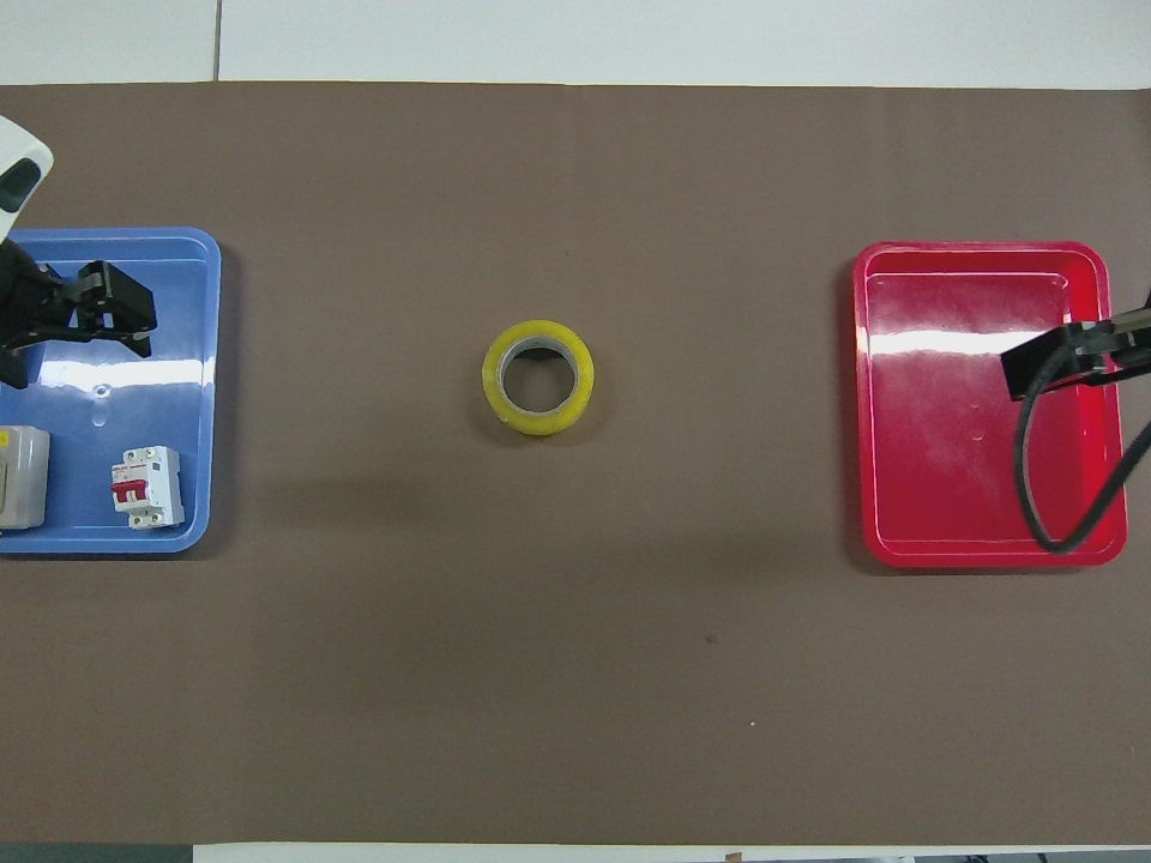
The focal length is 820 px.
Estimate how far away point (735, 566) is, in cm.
84.2
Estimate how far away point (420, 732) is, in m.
0.821
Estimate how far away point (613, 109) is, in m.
0.892
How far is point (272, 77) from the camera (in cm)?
89.7
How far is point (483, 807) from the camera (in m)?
0.815
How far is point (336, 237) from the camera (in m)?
0.882
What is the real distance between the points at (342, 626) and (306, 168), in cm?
48.8
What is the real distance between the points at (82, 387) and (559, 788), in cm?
63.9
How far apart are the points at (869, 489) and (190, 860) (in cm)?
76.3
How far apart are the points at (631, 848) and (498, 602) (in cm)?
27.4
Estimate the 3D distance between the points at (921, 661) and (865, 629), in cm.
6.4
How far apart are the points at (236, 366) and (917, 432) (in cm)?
71.2
